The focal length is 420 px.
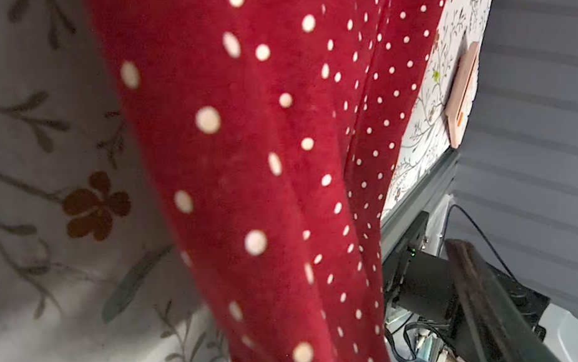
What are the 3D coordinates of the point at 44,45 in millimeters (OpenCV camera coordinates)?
(-50, -26, 91)

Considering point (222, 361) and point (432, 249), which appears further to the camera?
point (432, 249)

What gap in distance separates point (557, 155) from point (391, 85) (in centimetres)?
50.1

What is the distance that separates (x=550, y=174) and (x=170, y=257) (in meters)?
0.641

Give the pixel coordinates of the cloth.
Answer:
(254, 88)

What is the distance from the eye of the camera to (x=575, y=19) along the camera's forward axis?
21.51 inches

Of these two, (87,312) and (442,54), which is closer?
(87,312)

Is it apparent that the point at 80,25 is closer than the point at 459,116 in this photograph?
Yes

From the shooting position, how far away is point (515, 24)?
0.584 meters

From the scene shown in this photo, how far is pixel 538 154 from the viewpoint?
0.612 metres

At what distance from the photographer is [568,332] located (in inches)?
13.97

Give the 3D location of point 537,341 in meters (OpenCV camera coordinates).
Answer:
(0.093, 0.056, 0.149)

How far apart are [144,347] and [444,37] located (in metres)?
0.352

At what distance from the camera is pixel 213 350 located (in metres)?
0.177

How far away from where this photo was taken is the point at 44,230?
10.1 centimetres

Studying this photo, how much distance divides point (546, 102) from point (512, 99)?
1.79 inches

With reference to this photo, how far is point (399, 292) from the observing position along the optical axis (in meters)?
0.434

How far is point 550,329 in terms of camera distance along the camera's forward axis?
0.359 m
